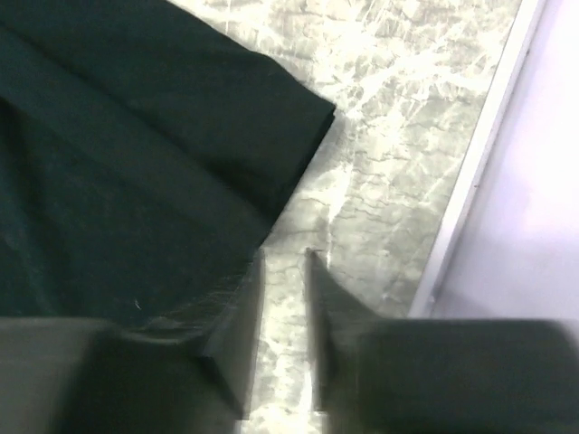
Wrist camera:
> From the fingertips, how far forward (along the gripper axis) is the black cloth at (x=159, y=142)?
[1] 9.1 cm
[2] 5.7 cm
[2] 5.7 cm
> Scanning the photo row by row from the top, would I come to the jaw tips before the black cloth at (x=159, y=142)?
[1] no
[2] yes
[1] no
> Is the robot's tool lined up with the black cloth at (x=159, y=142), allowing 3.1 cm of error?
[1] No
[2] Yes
[1] No
